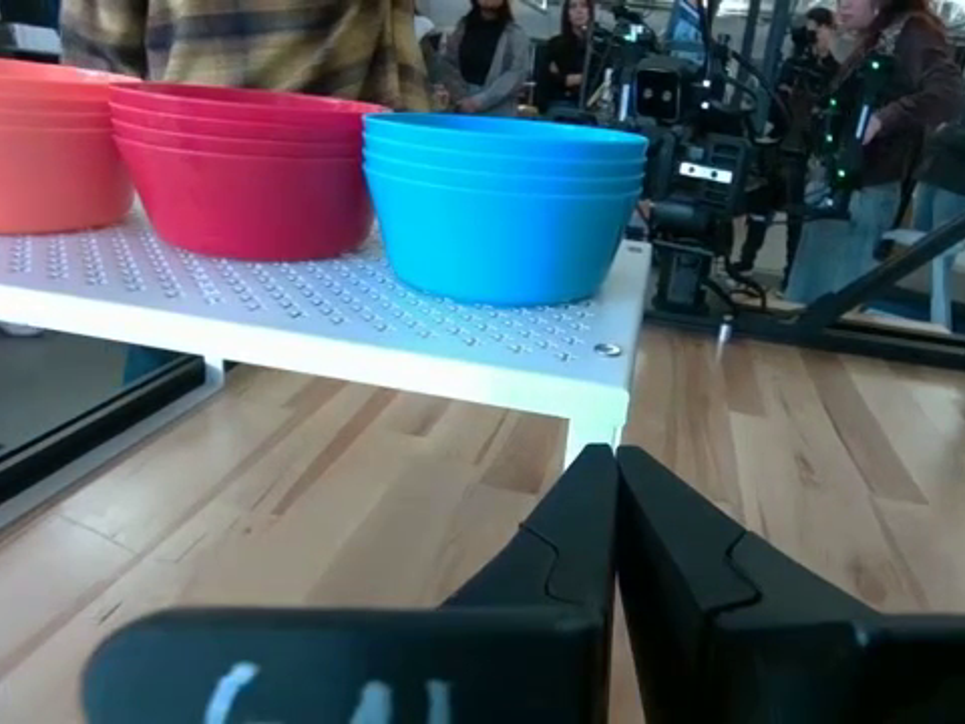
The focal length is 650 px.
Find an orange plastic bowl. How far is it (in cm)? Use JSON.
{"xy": [7, 179], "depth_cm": 28.1}
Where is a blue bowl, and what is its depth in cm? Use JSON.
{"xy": [507, 250], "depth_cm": 26.5}
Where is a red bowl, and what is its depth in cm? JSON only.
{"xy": [240, 208], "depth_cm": 27.6}
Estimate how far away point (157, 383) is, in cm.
46.6
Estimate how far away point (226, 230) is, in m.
0.28
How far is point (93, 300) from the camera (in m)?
0.24
